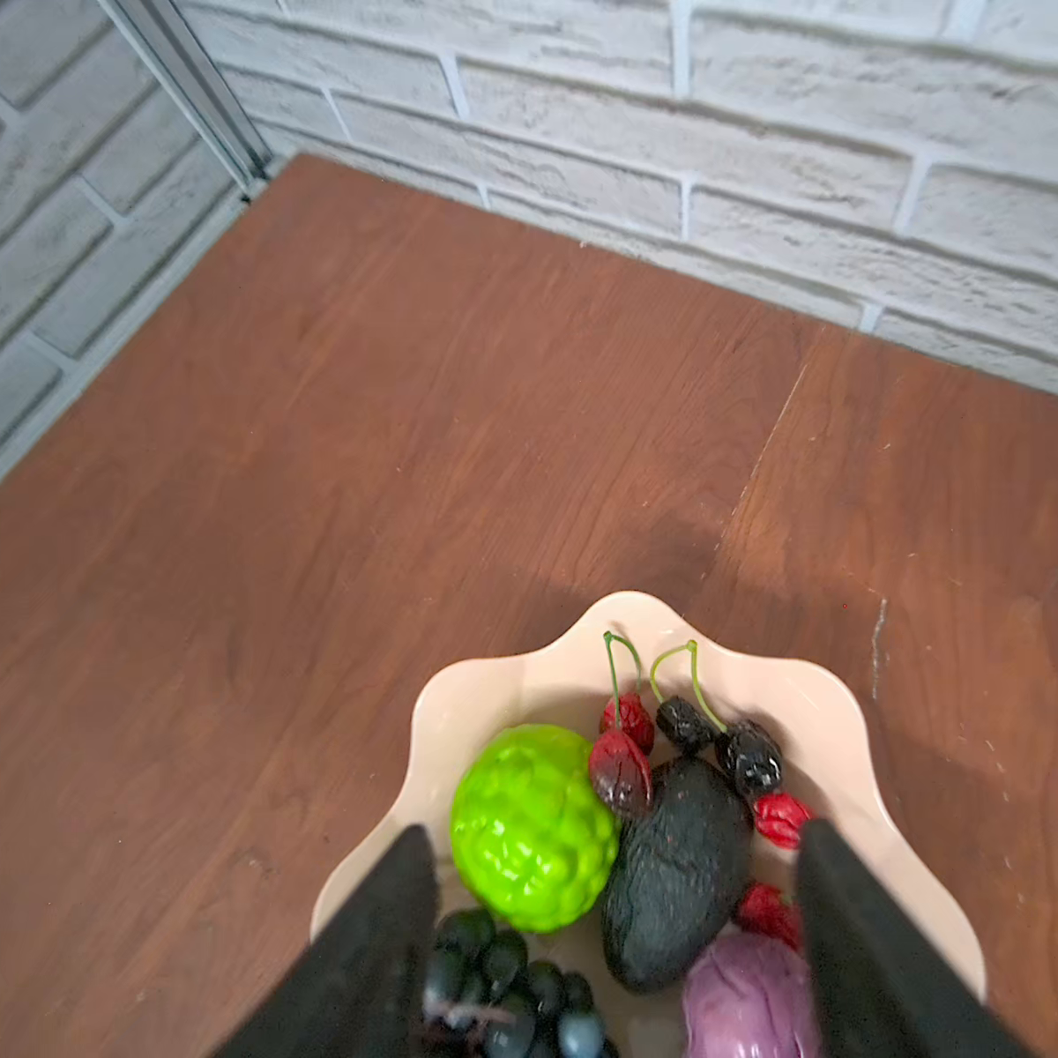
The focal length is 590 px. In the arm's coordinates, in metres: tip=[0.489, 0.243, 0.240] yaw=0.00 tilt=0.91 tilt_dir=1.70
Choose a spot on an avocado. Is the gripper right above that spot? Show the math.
Avocado: at (674, 880)
Going straight down, the gripper lands at: (677, 823)
Offset right in the picture: about -0.002 m
Offset up in the picture: about -0.020 m
Picture right, in the arm's axes = (cos(yaw), sin(yaw)) = (cos(0.00), sin(0.00)) = (1.000, 0.000)
Picture up, in the arm's axes = (-sin(yaw), cos(yaw)) = (0.000, 1.000)
Move = offset right * picture right + offset up * picture up = -0.002 * (1.000, 0.000) + (-0.020) * (0.000, 1.000) = (-0.002, -0.020) m
Goal = tip + move = (0.489, 0.243) + (-0.002, -0.020) = (0.487, 0.223) m
Distance to move = sqrt((-0.002)^2 + (-0.020)^2) = 0.02010 m
Lined up (within 0.02 m)? 0.02010 >= 0.02, so no
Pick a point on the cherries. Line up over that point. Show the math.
Cherries: at (752, 756)
Going straight down, the gripper lands at: (677, 823)
Offset right in the picture: about 0.033 m
Offset up in the picture: about 0.024 m
Picture right, in the arm's axes = (cos(yaw), sin(yaw)) = (cos(0.00), sin(0.00)) = (1.000, 0.000)
Picture up, in the arm's axes = (-sin(yaw), cos(yaw)) = (0.000, 1.000)
Move = offset right * picture right + offset up * picture up = 0.033 * (1.000, 0.000) + 0.024 * (0.000, 1.000) = (0.033, 0.024) m
Goal = tip + move = (0.489, 0.243) + (0.033, 0.024) = (0.522, 0.267) m
Distance to move = sqrt(0.033^2 + 0.024^2) = 0.041 m
Already lined up (within 0.02 m)? 0.041 >= 0.02, so no
